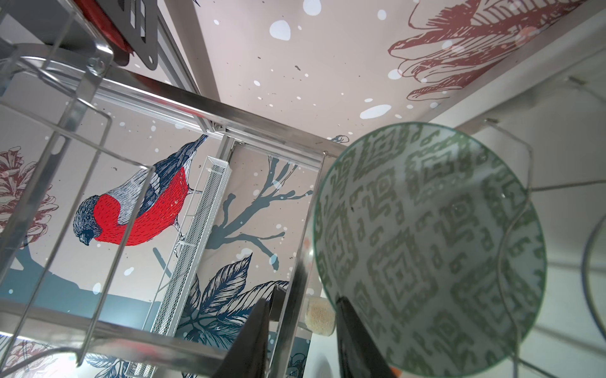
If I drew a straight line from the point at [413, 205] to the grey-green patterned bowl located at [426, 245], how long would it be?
2.7 cm.
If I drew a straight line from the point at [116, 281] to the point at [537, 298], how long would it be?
74.6 cm.
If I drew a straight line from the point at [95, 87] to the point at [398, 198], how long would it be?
23.1 cm.
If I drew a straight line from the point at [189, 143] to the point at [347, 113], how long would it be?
45.9 cm.
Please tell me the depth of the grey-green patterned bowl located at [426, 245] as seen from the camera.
14.7 cm.
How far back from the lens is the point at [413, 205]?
15.3 cm.
